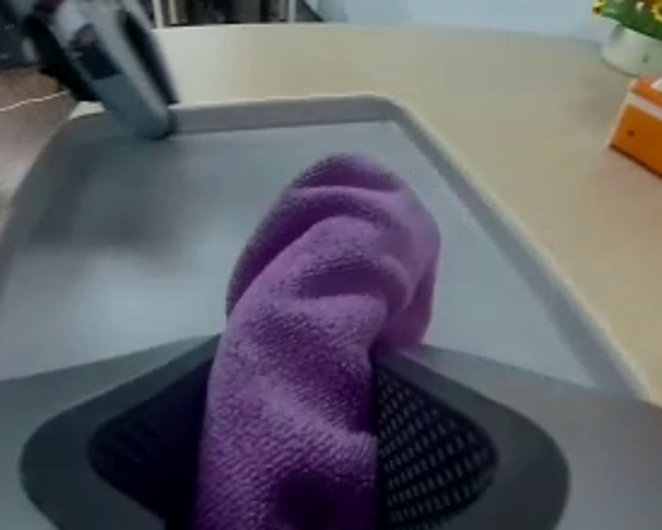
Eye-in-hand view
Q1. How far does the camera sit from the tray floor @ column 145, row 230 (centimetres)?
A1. 17.8

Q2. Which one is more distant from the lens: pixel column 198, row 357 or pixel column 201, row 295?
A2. pixel column 201, row 295

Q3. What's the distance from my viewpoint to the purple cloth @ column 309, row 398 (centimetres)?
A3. 8.9

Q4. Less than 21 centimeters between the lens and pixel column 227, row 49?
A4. No.

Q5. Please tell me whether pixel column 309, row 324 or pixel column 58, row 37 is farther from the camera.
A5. pixel column 58, row 37

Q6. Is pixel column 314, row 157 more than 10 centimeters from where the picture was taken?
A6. Yes.

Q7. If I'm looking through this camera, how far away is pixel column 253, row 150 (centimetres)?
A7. 23.1

